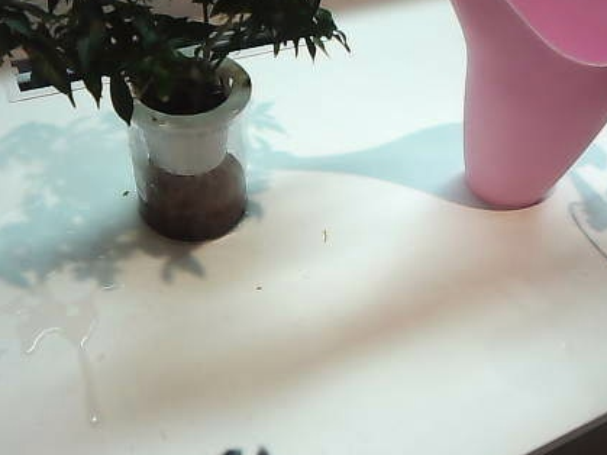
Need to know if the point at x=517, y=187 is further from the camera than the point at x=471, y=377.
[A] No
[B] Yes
B
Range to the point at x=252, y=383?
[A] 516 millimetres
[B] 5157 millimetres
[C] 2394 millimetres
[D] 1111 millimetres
A
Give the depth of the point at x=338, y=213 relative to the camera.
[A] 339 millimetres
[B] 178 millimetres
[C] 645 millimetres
C
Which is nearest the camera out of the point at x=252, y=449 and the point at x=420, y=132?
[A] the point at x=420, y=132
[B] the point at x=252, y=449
B
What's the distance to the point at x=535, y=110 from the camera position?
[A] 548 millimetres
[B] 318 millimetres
A
